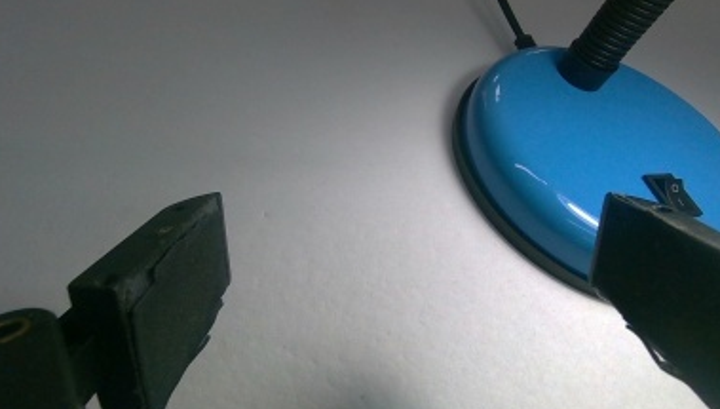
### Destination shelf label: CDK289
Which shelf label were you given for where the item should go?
CDK289

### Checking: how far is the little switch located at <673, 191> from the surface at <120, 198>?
20.7cm

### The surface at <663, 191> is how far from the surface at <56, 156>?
22.8cm

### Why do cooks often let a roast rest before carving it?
Resting helps the meat hold on to its juices when it is cut.

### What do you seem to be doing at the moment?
Possibly operating a desk lamp

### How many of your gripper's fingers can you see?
I can see two gripper fingers.

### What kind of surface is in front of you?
A plain, pale, flat surface

